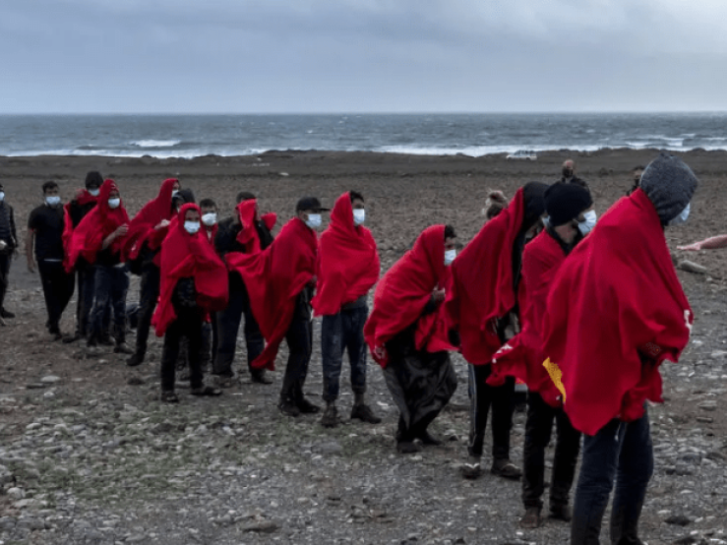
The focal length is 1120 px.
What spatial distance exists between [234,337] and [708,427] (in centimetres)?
436

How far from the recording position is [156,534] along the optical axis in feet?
21.3

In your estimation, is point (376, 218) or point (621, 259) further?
point (376, 218)

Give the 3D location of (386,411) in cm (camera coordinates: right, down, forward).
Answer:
(19, 116, 936)

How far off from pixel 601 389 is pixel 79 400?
6.09m

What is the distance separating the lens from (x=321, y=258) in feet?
29.0

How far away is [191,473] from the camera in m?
7.67

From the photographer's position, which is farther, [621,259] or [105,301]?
[105,301]

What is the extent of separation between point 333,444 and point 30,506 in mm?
2280

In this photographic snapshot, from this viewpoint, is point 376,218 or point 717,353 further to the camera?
point 376,218

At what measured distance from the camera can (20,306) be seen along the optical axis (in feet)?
48.7

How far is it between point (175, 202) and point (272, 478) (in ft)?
14.7

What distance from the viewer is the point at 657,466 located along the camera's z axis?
7.33m

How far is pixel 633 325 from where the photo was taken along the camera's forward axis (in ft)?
15.9

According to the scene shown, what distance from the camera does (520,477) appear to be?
724cm

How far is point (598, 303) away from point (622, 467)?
0.97m

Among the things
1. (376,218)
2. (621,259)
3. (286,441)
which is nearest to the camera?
(621,259)

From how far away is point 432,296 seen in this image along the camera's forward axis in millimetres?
7821

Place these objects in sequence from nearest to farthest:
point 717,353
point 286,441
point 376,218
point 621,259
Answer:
point 621,259 → point 286,441 → point 717,353 → point 376,218

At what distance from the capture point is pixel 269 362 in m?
9.71

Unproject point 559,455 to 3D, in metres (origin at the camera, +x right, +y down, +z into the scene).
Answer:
(1.12, 1.05, 6.35)

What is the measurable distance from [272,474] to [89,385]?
3.50 m

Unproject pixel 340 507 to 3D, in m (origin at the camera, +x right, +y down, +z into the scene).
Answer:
(-0.14, 1.45, 6.94)
